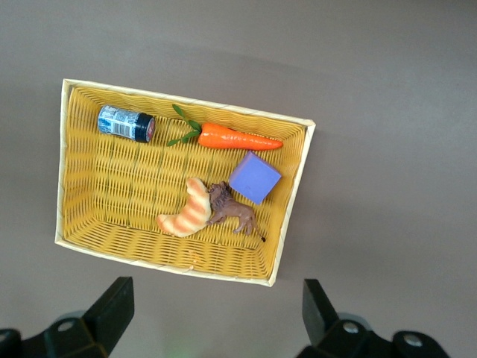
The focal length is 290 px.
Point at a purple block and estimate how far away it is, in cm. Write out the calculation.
Location: (254, 178)
Opposite edges: (237, 166), (271, 190)
Size in pixels = sqrt((271 - 237)^2 + (190 - 166)^2) = 42 px
Actual size ≈ 6.8 cm
Distance from the camera = focal length * actual size / size in pixels = 290 * 6.8 / 42 = 47.0 cm
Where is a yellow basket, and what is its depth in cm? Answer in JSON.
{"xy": [118, 182], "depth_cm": 53.0}
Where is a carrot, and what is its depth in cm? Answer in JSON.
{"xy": [214, 136], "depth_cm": 47.8}
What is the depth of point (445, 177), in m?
0.53
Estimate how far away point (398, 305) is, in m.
0.58
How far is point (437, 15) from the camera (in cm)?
47.6
